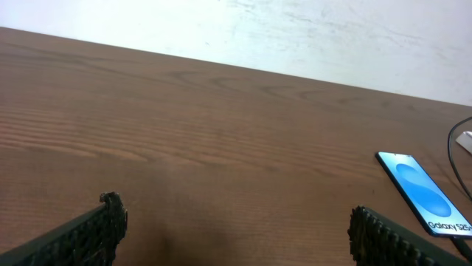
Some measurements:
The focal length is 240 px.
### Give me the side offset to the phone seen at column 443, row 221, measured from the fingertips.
Right 28.4 centimetres

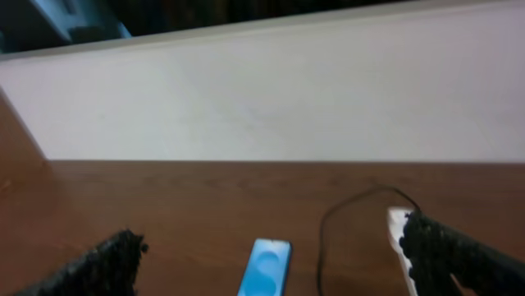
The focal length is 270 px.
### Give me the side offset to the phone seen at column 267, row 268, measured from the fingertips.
Right 1.1 centimetres

